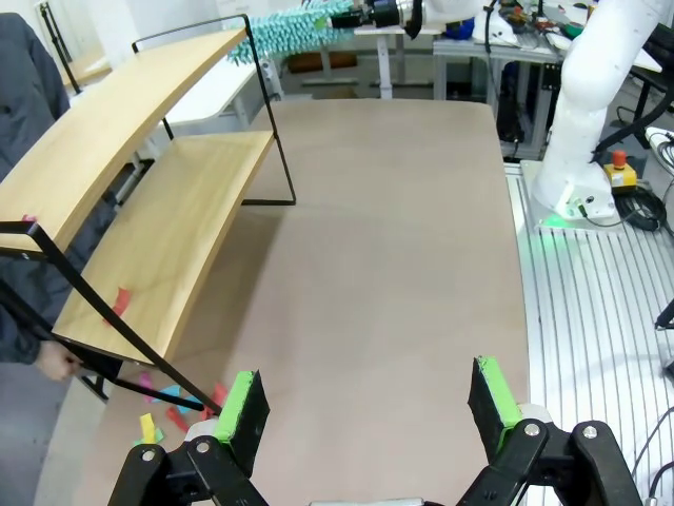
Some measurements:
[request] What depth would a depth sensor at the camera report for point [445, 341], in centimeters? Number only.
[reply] 49.9
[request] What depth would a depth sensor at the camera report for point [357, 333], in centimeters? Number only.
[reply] 52.4
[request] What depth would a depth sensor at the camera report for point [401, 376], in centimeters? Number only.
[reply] 47.5
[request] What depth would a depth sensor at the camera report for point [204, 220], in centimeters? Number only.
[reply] 46.7
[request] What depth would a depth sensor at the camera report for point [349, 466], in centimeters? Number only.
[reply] 41.0
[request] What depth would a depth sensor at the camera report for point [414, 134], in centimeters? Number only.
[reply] 80.7
